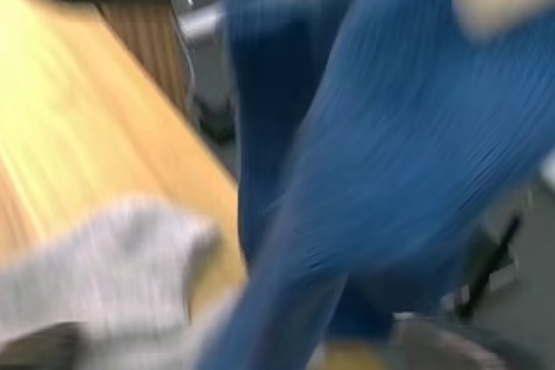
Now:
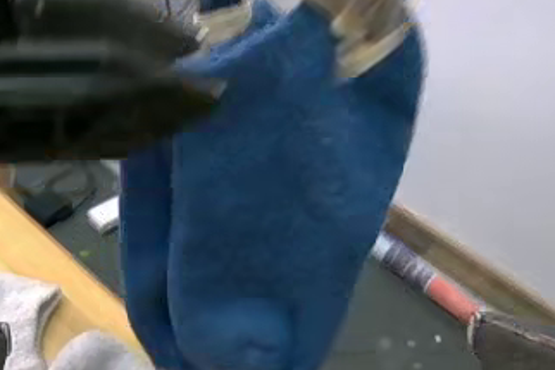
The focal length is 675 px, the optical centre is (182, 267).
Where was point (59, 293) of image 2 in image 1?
[216, 230]
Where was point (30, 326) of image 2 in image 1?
[179, 269]
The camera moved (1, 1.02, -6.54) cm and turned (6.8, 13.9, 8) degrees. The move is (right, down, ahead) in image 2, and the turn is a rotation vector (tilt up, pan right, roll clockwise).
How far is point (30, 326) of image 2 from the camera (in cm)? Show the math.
In image 1: (179, 269)
Lens distortion: small
Without the rotation = (179, 269) rotated by (-6.8, -13.9, -8) degrees = (18, 363)
Parallax in y = 363 − 326 = 37 px
Pixels from centre = 363 − 267 = 96 px
Depth = (focal length × move down − pixels from centre × move ahead) / parallax = (675 × 1.02 − 96 × (-6.54)) / 37 = (688.5 − (-627.84)) / 37 = 1316.34 / 37 = 35.6 cm
